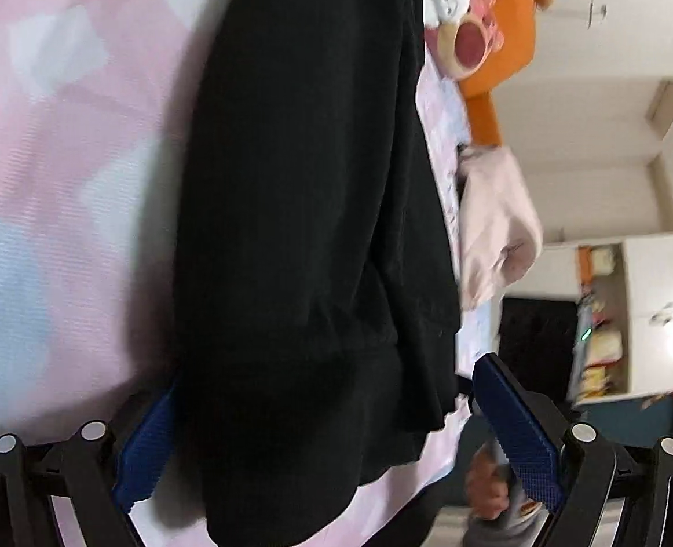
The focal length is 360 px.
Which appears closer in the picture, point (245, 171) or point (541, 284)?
point (245, 171)

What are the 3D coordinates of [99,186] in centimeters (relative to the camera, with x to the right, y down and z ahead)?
(-6.7, -2.4, 8.3)

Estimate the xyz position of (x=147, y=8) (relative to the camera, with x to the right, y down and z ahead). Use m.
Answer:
(-0.067, -0.092, 0.087)

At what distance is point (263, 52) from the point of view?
10.7 cm

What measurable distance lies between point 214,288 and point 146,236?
2.8 centimetres

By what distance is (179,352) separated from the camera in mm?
103

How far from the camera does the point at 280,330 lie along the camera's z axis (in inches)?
4.22

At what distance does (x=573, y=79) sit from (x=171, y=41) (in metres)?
2.05

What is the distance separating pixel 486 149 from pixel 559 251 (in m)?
1.45

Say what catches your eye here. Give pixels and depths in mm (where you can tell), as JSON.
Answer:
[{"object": "pink cartoon-cat bedsheet", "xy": [14, 152]}, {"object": "white cabinet", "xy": [651, 309]}, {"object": "pale pink garment", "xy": [501, 222], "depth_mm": 576}, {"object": "large black garment", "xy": [310, 187]}, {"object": "plush toy", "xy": [466, 31], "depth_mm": 681}, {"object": "orange cushion", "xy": [501, 31]}]

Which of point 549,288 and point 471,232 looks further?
point 549,288

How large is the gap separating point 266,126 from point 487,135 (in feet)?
4.14

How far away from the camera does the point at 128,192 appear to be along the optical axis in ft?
0.30

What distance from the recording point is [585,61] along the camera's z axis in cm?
122.0

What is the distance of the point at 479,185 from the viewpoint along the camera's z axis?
23.44 inches

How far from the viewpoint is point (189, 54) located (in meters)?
0.11

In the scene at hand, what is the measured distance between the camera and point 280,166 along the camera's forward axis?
0.354ft

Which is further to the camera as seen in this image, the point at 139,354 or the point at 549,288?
the point at 549,288
